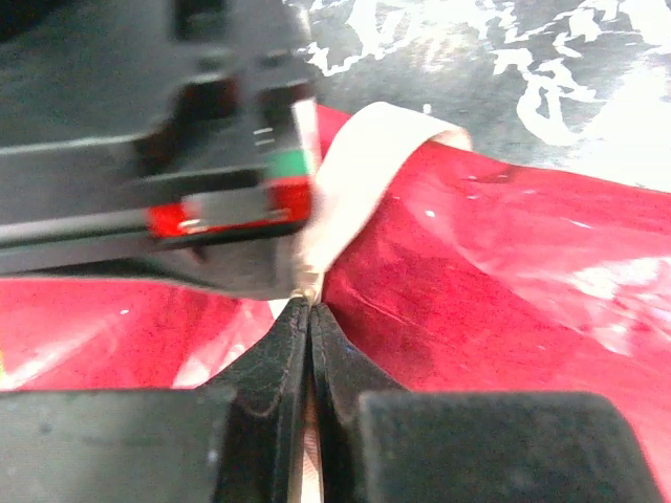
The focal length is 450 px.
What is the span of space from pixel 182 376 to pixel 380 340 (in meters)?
0.065

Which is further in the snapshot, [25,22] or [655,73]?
[655,73]

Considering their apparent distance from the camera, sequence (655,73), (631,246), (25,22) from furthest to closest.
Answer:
(655,73) → (631,246) → (25,22)

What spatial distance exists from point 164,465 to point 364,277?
4.35 inches

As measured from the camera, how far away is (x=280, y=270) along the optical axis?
0.120m

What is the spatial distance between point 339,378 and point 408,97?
10.3cm

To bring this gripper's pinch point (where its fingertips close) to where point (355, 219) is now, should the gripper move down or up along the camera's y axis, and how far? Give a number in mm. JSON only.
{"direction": "up", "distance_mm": 28}

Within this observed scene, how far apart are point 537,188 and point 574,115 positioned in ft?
0.106

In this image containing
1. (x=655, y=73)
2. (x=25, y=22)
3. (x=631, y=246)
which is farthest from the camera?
(x=655, y=73)

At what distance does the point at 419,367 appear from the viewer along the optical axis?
13.2 centimetres

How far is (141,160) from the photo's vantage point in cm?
4.2

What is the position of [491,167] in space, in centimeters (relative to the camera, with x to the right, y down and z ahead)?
(4.5, -2.4, 13.3)

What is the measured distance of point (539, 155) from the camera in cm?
14.2

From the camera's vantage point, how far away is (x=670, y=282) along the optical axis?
10.9 centimetres

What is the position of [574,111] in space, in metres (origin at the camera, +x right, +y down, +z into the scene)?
(0.072, -0.042, 0.139)

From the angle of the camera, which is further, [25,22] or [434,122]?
[434,122]

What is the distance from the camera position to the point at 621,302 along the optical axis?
11.2 cm

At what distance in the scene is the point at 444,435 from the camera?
0.032 m

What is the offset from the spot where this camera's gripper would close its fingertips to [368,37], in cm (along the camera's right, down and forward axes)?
(2.0, -9.1, 0.3)

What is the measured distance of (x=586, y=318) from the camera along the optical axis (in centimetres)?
11.5

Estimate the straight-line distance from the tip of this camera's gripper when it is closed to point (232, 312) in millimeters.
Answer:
25

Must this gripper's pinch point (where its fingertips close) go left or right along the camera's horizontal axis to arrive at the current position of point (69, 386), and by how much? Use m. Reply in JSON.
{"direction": "left", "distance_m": 0.071}

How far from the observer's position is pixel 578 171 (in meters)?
0.140

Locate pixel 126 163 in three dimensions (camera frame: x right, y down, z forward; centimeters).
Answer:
(-2.0, -0.8, 4.1)

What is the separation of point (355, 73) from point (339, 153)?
0.034 m

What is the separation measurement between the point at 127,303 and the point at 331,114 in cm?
9.0
